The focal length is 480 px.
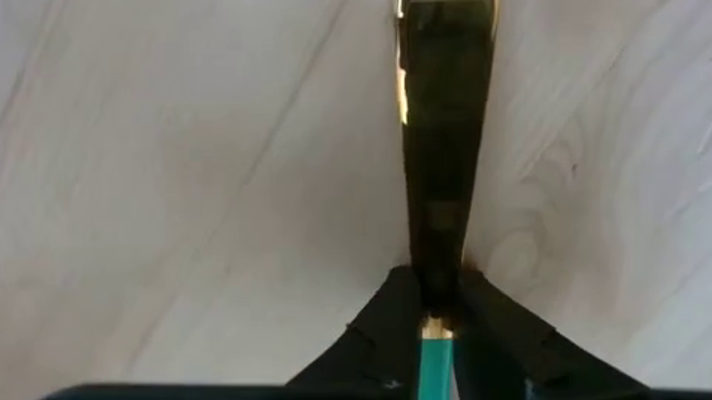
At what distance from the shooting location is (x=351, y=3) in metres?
0.077

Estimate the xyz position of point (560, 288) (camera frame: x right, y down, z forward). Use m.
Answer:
(0.041, 0.018, 0.095)

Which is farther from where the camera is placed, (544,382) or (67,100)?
(67,100)

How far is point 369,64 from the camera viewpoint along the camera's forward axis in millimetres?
80

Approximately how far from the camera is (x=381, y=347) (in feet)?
0.220

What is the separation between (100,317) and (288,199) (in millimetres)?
48

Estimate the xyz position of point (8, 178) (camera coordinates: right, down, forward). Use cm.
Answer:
(-6.5, -0.4, 9.2)

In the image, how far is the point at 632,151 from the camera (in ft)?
0.282

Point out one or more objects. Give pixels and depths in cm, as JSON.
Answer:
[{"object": "long gold blade", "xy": [447, 112], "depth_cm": 8.2}]

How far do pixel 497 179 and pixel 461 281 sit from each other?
2.1cm

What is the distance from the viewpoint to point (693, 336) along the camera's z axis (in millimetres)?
98

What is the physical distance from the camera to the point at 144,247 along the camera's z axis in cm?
9.5

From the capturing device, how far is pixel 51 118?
0.088 metres

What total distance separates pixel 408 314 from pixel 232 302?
0.129ft

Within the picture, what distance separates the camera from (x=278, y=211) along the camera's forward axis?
9.2cm

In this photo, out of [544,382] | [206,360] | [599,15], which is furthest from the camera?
[206,360]

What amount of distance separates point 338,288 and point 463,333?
0.088ft

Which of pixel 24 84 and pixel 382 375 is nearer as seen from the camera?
pixel 382 375
